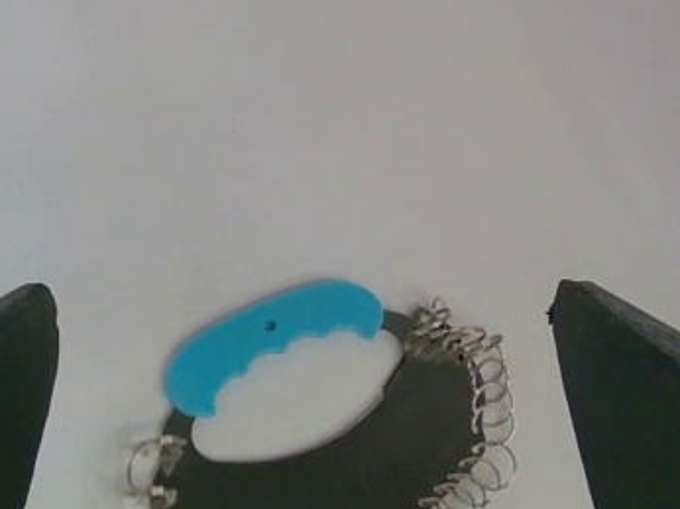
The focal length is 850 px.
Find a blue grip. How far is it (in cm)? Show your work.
Location: (319, 309)
Opposite edges: (167, 391), (371, 292)
Apparent size = √((371 − 167)² + (391 − 292)²) = 227 px
Actual size ≈ 11.5 cm
Distance from the camera = focal length × actual size / apparent size = 850 × 11.5 / 227 = 43.1 cm
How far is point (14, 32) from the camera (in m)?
0.46
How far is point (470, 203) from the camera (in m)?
0.49
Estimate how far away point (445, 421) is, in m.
0.41
